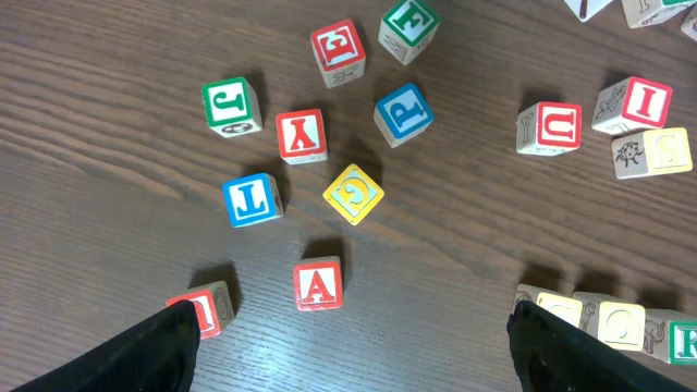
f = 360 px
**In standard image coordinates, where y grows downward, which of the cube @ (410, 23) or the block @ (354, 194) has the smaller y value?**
The cube

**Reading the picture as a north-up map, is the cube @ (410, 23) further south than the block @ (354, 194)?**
No

